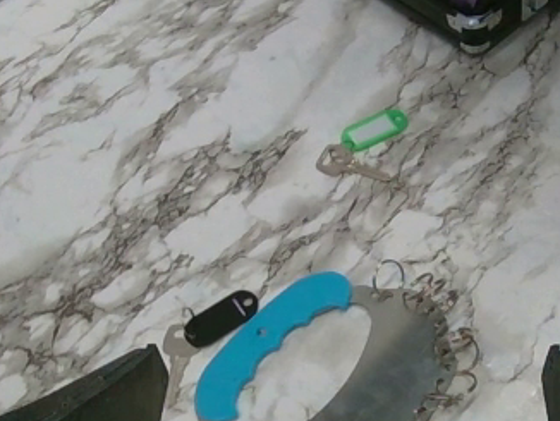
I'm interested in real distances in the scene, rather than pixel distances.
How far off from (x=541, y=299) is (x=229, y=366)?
7.39 inches

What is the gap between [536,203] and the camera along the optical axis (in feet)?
1.345

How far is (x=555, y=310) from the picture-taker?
367 mm

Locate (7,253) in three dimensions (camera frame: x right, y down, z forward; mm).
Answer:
(-185, 31, 492)

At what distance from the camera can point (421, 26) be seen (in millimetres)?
524

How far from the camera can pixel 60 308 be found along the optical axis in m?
0.455

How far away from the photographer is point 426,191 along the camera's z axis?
1.430ft

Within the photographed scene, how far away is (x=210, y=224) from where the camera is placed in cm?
46.4

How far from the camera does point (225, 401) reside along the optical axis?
38.5 centimetres

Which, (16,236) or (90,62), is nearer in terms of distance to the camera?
(16,236)

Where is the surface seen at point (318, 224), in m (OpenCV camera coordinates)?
(0.026, 0.009, 0.442)

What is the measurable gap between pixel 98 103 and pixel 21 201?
0.320ft

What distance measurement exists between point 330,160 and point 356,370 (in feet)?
0.512

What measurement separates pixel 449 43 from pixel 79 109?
0.948 ft

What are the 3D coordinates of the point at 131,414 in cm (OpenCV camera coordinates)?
(-2.9, 4.0, 13.3)

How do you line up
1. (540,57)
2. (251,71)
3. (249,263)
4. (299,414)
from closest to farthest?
(299,414) → (249,263) → (540,57) → (251,71)

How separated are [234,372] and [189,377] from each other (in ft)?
0.091

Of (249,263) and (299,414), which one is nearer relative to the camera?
(299,414)

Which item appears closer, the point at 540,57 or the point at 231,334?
the point at 231,334

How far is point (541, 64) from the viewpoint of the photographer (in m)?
0.474

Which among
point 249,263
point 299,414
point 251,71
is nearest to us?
point 299,414

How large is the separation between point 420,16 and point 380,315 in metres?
0.252

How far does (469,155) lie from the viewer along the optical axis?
0.444m
